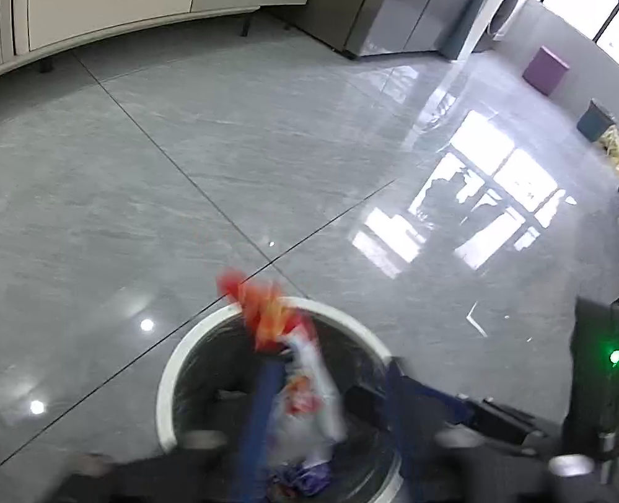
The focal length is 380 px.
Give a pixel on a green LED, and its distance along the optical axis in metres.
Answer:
(613, 358), 0.116 metres

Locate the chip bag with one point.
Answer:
[293,371]

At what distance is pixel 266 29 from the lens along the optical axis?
57.97 inches

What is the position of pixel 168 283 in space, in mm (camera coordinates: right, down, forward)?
(-258, 56, 660)

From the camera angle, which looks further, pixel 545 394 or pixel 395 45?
pixel 395 45

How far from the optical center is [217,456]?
8.5cm

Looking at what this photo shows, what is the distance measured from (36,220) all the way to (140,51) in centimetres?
79.0

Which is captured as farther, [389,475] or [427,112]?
[427,112]

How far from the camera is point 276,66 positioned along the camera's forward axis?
50.42 inches

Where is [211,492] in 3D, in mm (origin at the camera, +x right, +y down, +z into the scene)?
(-24, 56, 75)

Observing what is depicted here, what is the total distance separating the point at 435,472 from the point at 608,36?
3.86 m

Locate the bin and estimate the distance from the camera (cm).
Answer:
[169,396], 30.0 cm

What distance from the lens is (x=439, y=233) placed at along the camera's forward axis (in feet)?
3.21

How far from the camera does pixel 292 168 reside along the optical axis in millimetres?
950

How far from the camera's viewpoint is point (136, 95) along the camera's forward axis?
95.8cm

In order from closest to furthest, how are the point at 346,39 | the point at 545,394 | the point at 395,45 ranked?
the point at 545,394 < the point at 346,39 < the point at 395,45

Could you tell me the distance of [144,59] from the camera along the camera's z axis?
1077mm

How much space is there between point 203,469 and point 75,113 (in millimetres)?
1073

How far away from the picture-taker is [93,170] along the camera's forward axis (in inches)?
29.76

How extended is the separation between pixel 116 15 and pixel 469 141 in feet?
4.50
